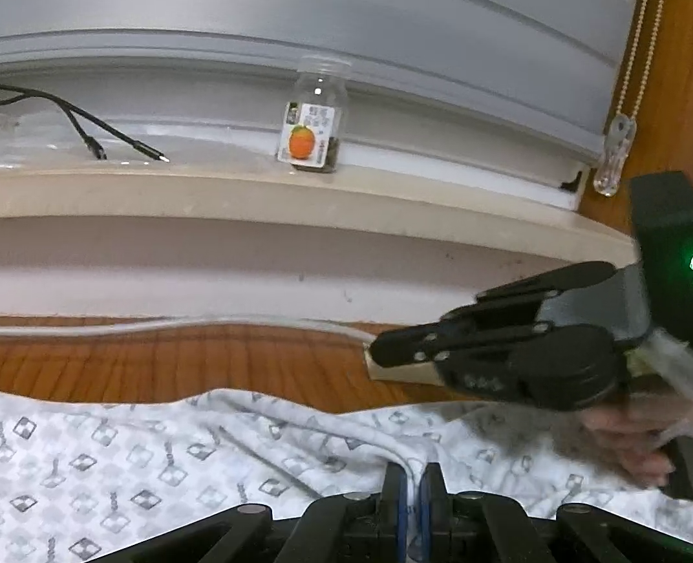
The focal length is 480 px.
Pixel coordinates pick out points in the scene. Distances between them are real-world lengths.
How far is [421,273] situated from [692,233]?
0.835 feet

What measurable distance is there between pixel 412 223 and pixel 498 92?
19.7 centimetres

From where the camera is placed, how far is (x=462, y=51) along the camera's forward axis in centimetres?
40.3

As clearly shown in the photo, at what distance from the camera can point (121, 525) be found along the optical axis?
0.152 meters

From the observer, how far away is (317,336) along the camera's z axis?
361 millimetres

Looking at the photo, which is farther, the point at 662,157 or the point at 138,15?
the point at 662,157

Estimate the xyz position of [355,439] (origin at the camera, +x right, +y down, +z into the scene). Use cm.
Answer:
(0.3, 6.7, 19.9)

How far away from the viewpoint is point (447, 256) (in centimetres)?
39.6

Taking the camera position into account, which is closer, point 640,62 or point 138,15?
point 138,15

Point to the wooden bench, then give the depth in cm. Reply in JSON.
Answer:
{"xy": [159, 362], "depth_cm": 29.3}

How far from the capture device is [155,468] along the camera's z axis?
180mm

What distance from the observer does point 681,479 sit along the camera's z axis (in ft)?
0.685

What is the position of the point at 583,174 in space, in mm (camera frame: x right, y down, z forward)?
(269, -133, 511)

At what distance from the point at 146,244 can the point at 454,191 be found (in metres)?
0.260

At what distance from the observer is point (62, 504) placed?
0.152m

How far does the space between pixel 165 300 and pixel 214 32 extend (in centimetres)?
21.4

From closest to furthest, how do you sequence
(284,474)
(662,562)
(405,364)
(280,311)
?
(662,562) → (284,474) → (405,364) → (280,311)

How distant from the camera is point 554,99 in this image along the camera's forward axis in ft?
1.449
